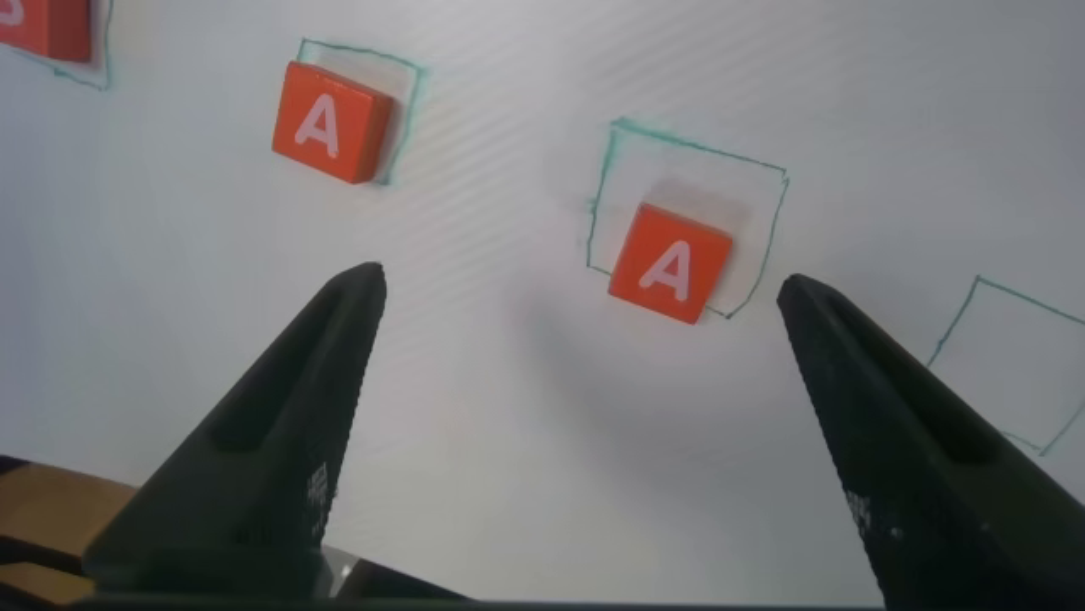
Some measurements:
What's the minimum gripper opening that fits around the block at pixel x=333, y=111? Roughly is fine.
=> 33mm
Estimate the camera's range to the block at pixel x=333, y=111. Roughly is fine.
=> 172mm
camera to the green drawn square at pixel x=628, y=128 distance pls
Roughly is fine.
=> 173mm
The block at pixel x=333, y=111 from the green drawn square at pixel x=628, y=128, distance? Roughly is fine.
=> 93mm
